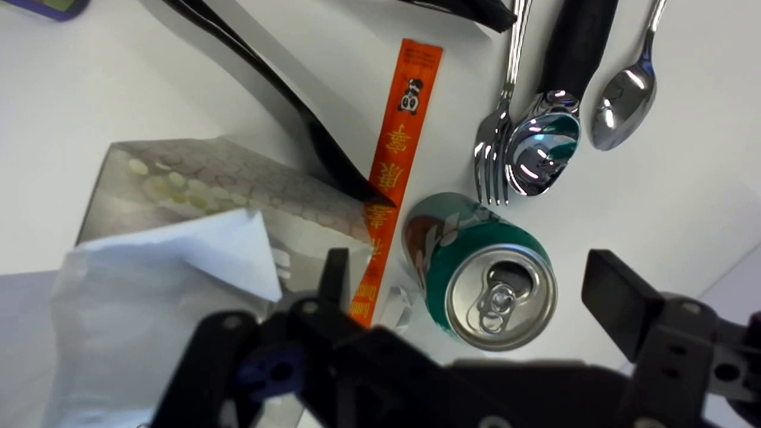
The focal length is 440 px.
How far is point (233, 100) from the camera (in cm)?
29.8
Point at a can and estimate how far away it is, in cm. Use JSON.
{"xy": [479, 259], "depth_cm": 20.6}
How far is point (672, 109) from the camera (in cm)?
32.5
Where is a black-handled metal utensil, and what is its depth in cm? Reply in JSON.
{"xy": [545, 135], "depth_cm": 28.9}
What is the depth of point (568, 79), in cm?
28.7
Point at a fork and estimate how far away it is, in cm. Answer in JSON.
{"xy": [495, 128], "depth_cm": 31.0}
